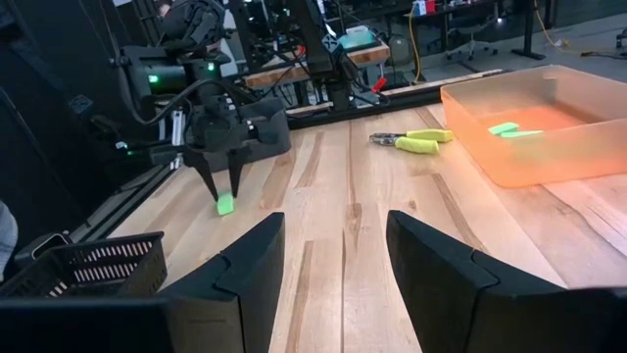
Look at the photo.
Robot, how far forward along the approach axis is the dark basket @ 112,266 from your fingertips (cm)? Return JSON. Answer: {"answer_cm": 21.2}
For the dark basket, what's the left/right correction for the gripper (cm)? Return JSON. Use signs: + is right. Answer: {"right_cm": -24.4}
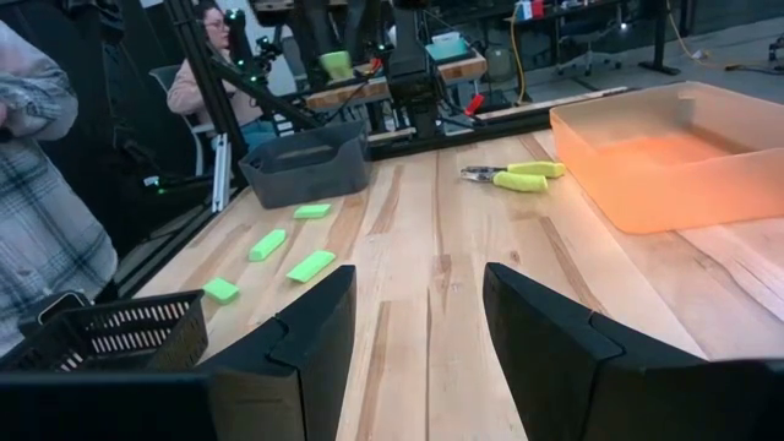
Robot, how far forward along the approach axis is the dark basket @ 145,332 from your fingertips (cm)? Return JSON. Answer: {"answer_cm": 21.1}
For the small green block @ 218,288, what's the left/right correction for the gripper (cm)? Return JSON. Positive means right. Answer: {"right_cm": -19.8}
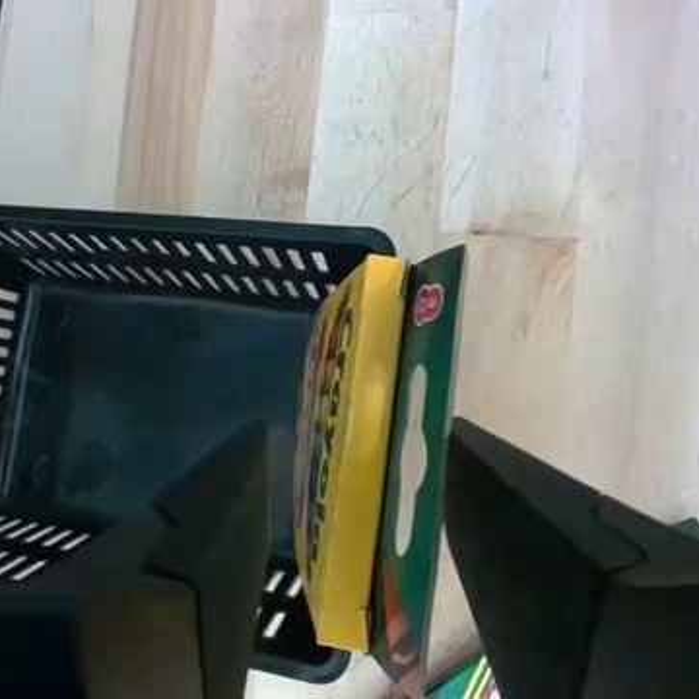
Robot, how far forward along the approach axis is the black basket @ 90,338 from your fingertips (cm)? Return JSON. Answer: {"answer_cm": 12.6}
For the black basket, what's the left/right correction for the gripper (cm)? Return JSON. Count right as positive. Answer: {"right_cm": -9.2}
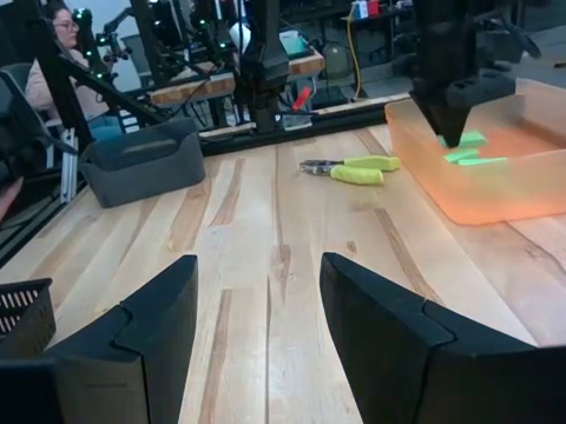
Robot, how far forward along the approach axis is the green block @ 469,164 from your fingertips (cm)? Return JSON. Answer: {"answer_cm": 23.6}
For the green block @ 469,164, what's the left/right correction for the gripper (cm)? Return JSON. Positive means right. Answer: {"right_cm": 19.9}
